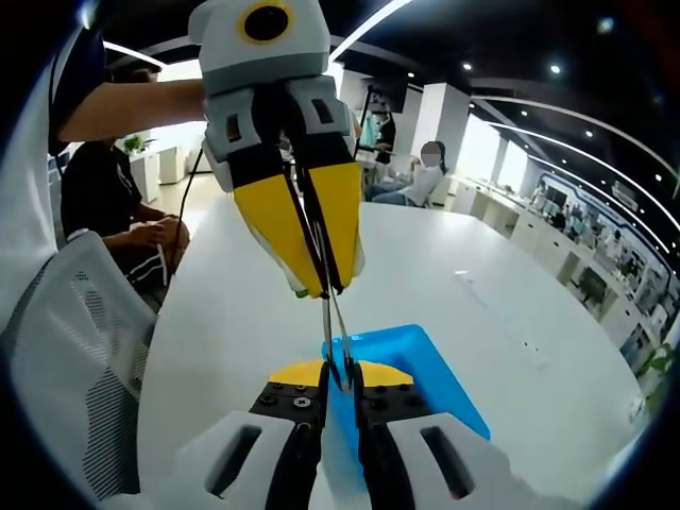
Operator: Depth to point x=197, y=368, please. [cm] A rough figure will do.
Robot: about 19 centimeters
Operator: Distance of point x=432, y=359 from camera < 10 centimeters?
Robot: no
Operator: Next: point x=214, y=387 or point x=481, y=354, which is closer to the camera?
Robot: point x=214, y=387
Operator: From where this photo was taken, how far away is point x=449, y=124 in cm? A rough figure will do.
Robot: about 333 centimeters
